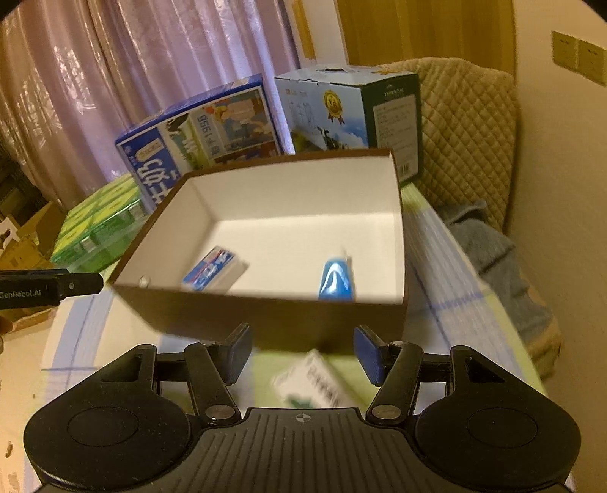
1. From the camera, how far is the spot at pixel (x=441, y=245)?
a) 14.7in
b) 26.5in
a
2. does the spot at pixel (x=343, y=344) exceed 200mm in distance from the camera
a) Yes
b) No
a
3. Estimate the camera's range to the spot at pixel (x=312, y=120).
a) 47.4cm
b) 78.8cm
a
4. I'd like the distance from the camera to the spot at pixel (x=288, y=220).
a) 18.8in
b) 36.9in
a
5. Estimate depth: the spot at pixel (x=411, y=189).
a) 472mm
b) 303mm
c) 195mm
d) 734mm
a
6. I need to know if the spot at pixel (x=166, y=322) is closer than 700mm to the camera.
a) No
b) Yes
b
